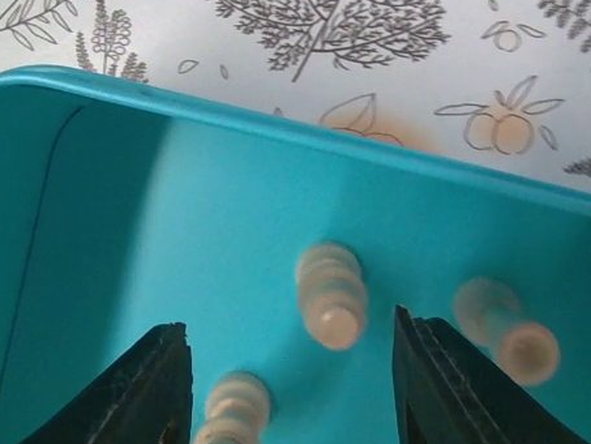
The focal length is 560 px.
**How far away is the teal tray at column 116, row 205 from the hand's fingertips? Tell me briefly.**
The distance from the fingertips to the teal tray at column 116, row 205 is 7.3 cm.

